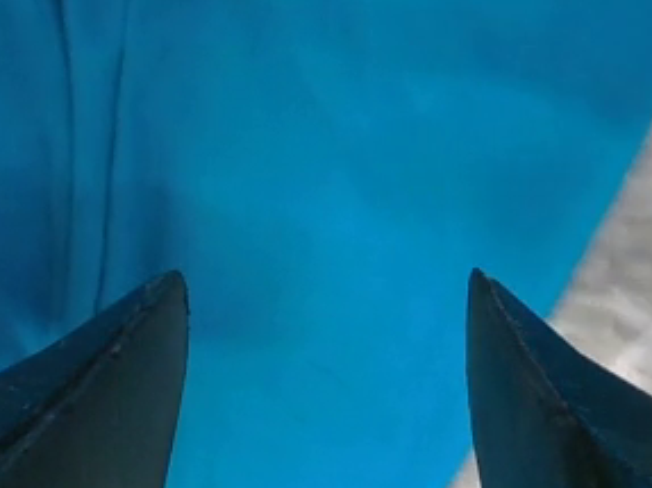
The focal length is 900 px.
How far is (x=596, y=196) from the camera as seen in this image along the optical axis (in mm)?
194

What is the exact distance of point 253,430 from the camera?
27.4cm

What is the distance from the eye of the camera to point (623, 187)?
0.632ft

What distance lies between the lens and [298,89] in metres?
0.200

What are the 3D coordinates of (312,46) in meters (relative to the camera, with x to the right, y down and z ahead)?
(-0.003, -0.043, 0.193)

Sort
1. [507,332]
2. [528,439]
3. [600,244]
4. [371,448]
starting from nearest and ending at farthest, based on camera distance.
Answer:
[528,439]
[507,332]
[600,244]
[371,448]

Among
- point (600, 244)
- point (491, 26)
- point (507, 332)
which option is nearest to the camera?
point (507, 332)

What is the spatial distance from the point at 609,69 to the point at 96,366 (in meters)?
0.121

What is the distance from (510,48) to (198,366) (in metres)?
0.136

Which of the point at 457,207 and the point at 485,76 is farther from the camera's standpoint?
the point at 457,207

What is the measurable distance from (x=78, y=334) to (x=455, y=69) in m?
0.102

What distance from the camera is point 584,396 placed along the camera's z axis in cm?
9.3

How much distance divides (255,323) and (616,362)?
0.095 meters

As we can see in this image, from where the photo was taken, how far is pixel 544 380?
9.7 cm

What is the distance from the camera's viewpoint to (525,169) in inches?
7.63

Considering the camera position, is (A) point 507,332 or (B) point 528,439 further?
(A) point 507,332

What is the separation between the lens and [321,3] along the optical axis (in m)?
0.186

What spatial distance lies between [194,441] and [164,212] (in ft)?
0.290

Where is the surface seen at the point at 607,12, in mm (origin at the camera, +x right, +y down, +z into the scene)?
(55, -45, 170)

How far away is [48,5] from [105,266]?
7.6 cm

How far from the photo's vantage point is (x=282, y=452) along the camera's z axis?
0.277 m

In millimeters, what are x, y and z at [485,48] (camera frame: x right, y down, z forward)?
(33, -40, 181)

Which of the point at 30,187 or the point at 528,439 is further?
the point at 30,187
